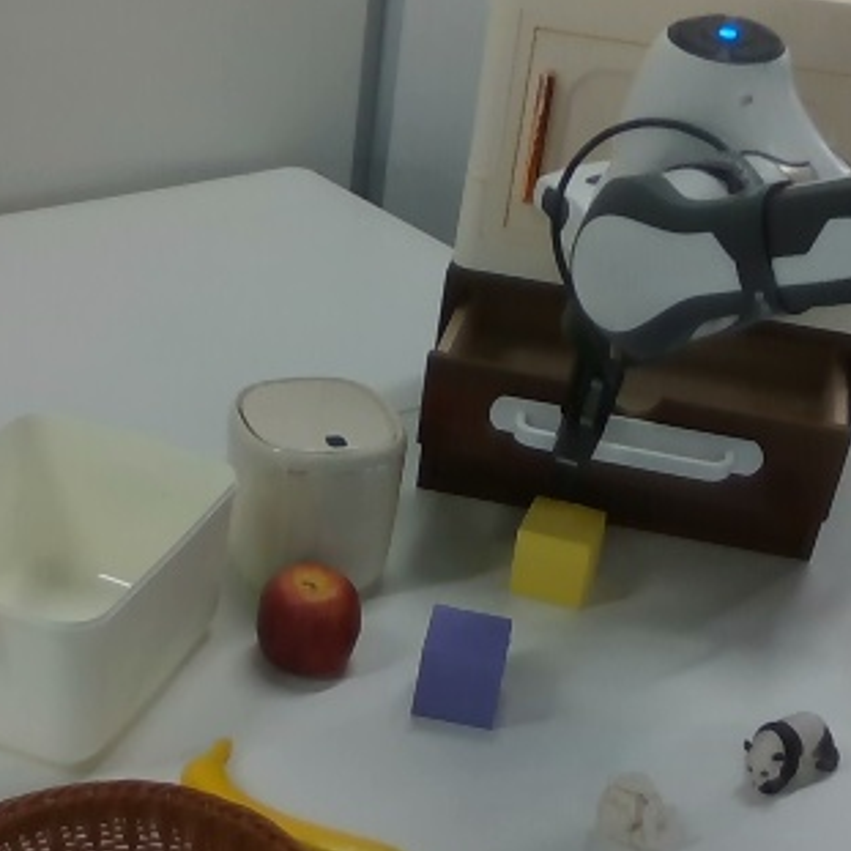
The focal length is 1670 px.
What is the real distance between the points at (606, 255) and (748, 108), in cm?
12.8
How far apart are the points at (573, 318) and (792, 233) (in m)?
0.299
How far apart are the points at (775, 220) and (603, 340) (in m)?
0.278
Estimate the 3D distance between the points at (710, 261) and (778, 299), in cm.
4.4
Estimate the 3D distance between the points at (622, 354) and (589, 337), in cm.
2.4
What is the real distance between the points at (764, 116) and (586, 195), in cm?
15.7
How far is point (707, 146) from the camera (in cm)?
97.4
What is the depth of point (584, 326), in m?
1.108
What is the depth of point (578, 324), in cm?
111.2
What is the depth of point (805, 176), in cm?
93.9
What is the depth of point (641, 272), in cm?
90.2
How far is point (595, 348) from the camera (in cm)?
111.2
